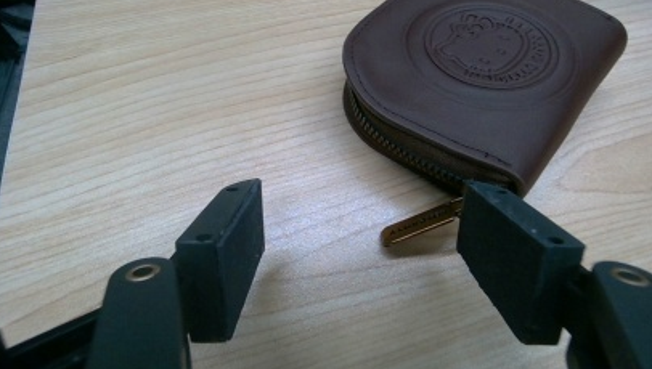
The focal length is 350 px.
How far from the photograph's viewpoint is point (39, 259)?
0.12m

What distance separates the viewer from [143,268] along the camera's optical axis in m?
0.07

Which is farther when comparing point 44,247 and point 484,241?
point 44,247

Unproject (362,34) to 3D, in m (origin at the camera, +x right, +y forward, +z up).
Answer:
(0.014, 0.134, 0.058)

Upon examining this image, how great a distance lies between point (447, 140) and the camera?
0.11 m

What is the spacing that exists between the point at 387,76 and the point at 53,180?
0.13 meters

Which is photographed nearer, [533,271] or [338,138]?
[533,271]

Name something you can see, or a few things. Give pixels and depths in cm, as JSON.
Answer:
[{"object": "round embossed emblem", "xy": [487, 71], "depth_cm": 12.4}]

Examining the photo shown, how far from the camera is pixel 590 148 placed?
140 mm

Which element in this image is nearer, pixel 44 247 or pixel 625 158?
pixel 44 247

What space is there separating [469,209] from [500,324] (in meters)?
0.04

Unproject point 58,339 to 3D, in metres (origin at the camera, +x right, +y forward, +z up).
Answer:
(-0.045, 0.059, -0.026)

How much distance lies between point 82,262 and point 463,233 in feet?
0.39

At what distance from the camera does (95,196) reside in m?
0.13

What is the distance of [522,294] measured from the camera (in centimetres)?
7.1

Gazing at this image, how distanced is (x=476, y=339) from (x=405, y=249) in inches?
1.32

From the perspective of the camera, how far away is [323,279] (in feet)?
0.37

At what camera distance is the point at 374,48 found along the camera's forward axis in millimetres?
130
